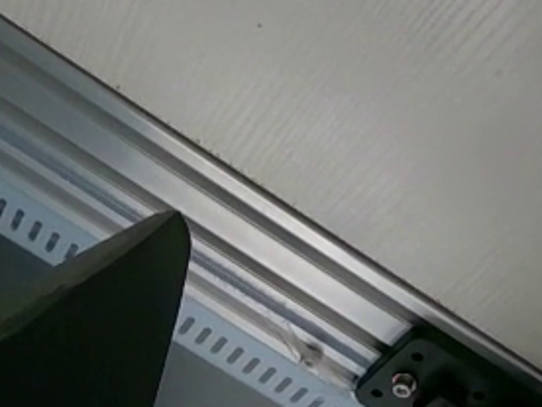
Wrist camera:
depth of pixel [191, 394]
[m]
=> approx. 0.492 meters
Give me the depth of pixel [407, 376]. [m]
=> approx. 0.425 meters
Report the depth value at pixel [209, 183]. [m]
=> approx. 0.389 meters
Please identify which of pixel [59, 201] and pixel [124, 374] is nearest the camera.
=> pixel [124, 374]
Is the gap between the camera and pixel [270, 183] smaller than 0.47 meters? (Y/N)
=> Y
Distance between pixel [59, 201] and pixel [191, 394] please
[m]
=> approx. 0.147 meters
